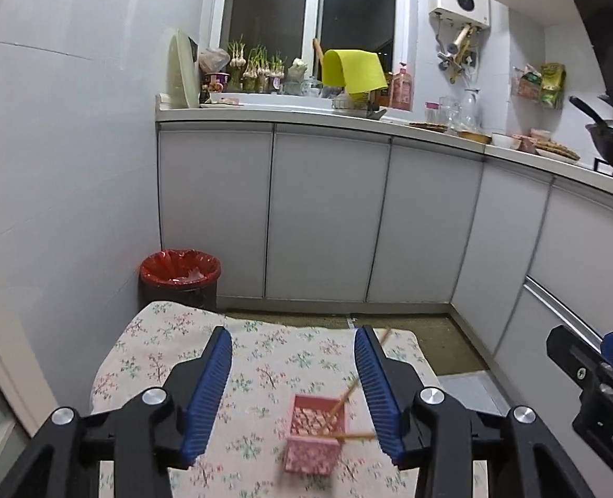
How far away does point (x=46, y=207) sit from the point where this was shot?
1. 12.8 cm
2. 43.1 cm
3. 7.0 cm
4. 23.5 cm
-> 2
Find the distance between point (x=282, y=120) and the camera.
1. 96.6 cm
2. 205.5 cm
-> 1
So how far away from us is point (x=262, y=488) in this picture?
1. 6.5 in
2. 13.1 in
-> 2
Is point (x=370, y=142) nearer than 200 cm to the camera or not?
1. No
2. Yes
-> 2
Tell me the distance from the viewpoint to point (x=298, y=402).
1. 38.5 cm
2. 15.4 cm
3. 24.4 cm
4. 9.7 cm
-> 1
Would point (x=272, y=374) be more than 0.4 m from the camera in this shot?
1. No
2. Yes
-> 2
